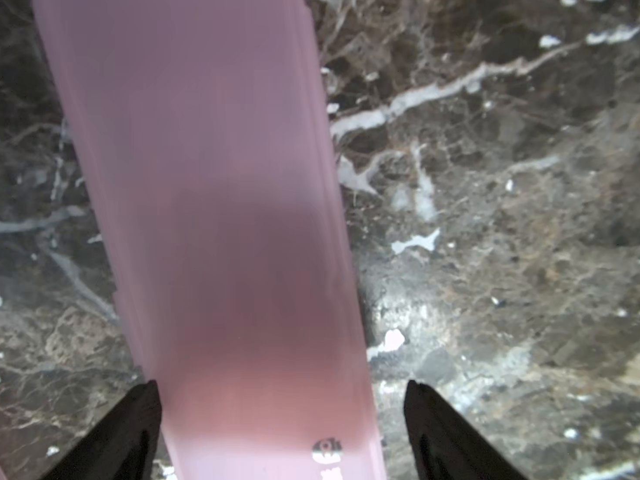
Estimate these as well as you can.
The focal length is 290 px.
Q1. So how far away from us is the point at (x=230, y=389) in this picture?
A1. 11.4 cm

Q2. The point at (x=611, y=288) is how far from the camera?
A2. 12.7 cm

Q3. How far away does the point at (x=251, y=74) sit from the point where this was shot?
A3. 9.4 cm

Q4. Which one is deeper in the image, the point at (x=606, y=311) or the point at (x=234, y=227)?
A4. The point at (x=606, y=311)

Q5. Camera-to-point at (x=89, y=312) range?
A5. 10.2 cm

